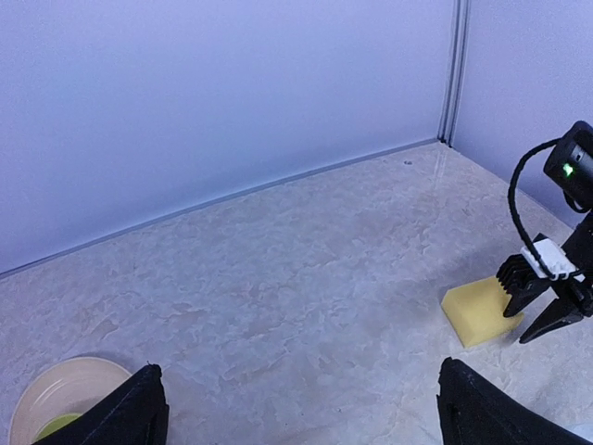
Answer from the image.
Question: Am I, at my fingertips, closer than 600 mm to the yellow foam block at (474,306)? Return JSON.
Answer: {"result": true}

